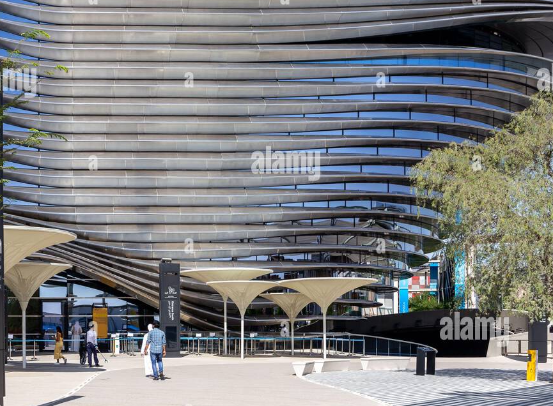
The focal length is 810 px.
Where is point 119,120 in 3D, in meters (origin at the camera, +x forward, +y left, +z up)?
(52.40, 10.15, 5.35)

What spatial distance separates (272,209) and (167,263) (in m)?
14.3

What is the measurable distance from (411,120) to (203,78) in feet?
45.9

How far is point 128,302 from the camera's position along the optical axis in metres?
55.4

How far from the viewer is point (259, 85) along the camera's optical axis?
53303 mm

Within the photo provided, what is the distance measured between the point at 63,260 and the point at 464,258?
28.6 m

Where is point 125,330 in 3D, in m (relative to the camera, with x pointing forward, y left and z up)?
(54.69, 10.13, -8.61)

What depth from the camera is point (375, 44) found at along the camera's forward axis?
55176 mm

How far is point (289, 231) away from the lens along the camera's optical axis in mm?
52988

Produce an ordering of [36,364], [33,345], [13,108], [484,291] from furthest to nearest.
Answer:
[13,108]
[33,345]
[36,364]
[484,291]

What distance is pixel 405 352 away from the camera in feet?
120

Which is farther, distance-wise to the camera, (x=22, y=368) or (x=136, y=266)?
(x=136, y=266)

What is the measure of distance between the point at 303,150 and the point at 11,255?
30273mm

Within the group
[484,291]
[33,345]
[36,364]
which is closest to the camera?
[484,291]

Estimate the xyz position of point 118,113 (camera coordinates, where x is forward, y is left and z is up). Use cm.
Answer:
(5246, 1020, 581)

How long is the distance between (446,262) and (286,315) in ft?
73.5

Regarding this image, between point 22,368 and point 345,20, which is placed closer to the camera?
point 22,368

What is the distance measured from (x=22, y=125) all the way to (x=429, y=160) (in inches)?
1168

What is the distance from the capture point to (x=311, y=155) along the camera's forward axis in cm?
5294

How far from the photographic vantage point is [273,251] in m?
53.0

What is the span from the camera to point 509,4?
2174 inches

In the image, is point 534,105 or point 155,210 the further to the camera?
point 155,210

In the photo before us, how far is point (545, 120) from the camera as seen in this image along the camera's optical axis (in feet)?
90.4
